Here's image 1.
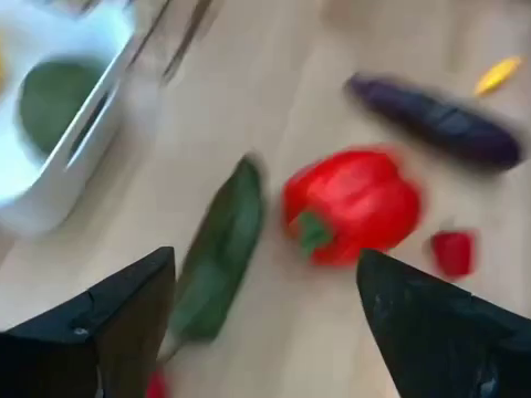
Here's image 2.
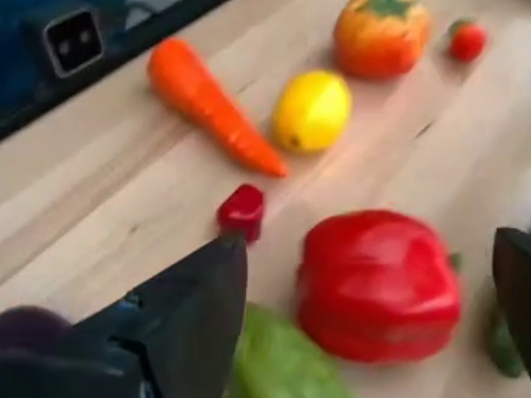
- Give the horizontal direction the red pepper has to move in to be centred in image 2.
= left
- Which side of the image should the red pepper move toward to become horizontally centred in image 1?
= left
